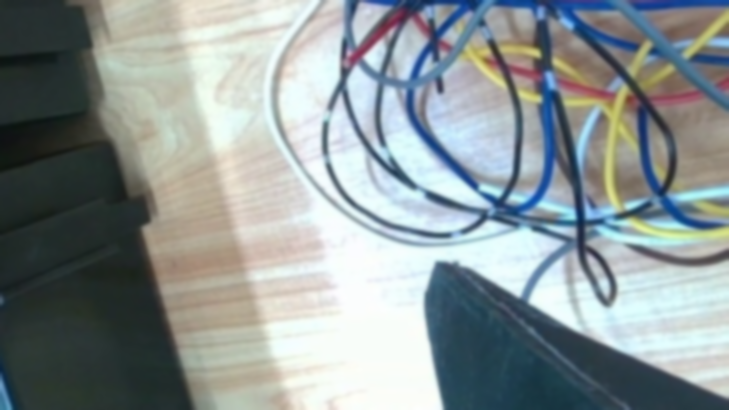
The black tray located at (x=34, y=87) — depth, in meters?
0.240m
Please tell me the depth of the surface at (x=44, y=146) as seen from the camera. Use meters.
0.248m
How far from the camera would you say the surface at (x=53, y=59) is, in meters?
0.247m
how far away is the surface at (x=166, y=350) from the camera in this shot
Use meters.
0.278m
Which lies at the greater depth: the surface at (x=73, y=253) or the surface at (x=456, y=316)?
The surface at (x=73, y=253)
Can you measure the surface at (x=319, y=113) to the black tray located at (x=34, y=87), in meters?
0.087m
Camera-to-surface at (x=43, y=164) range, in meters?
0.240m
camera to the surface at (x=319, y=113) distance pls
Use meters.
0.239m
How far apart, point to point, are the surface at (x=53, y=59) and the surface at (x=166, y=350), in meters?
0.104m
